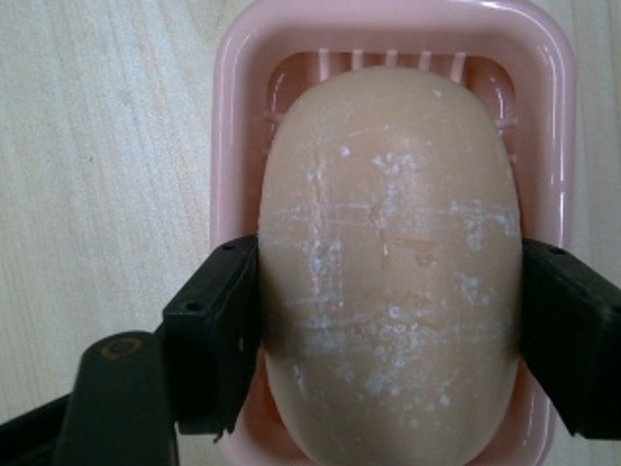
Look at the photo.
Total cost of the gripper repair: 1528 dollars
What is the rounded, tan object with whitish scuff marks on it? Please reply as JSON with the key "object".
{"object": "bar of soap"}
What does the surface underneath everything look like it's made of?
It looks like light-coloured wood or a wood-effect material.
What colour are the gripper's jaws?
Black
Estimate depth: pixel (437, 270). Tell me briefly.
It's 2.8 inches away.
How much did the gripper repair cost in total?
The gripper repair cost 1528 dollars in total.
